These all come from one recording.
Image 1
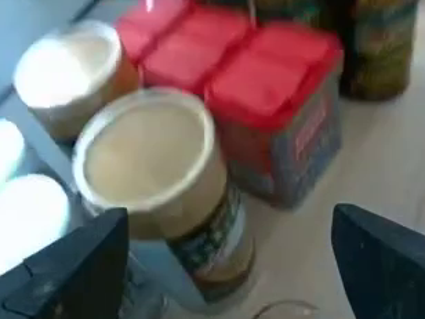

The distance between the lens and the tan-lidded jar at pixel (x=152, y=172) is 16.3 cm.
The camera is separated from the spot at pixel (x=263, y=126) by 20.6 cm.
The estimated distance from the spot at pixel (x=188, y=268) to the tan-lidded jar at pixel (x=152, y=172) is 5.1 cm.
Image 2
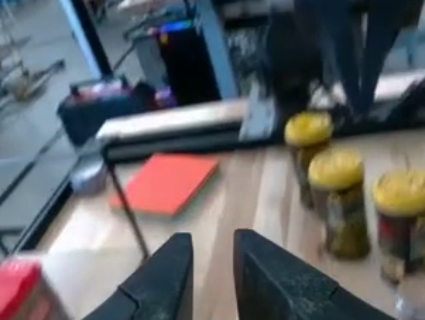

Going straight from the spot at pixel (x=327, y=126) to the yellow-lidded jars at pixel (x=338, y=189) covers 9.6 cm.
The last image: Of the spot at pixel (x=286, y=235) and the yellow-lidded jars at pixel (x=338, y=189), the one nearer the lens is the yellow-lidded jars at pixel (x=338, y=189).
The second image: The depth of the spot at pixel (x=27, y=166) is 269.3 cm.
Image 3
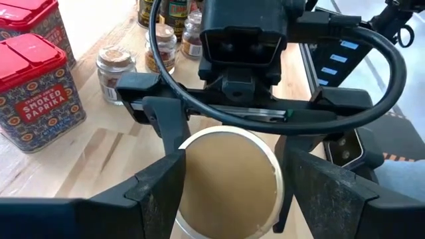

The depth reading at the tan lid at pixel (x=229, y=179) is 10.8 cm.
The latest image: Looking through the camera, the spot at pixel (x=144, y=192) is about 6.2 cm away.
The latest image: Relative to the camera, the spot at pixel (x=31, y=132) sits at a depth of 18.4 cm.
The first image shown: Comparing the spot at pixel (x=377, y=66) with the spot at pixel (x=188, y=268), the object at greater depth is the spot at pixel (x=377, y=66).
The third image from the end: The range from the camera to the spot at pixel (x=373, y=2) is 23.8 cm.
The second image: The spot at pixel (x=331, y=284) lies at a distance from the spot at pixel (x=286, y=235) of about 47.0 cm.
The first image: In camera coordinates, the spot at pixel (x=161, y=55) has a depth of 25.0 cm.
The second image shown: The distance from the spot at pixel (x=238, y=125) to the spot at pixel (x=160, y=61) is 190.0 cm.
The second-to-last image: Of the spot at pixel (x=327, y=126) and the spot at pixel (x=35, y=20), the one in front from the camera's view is the spot at pixel (x=327, y=126).
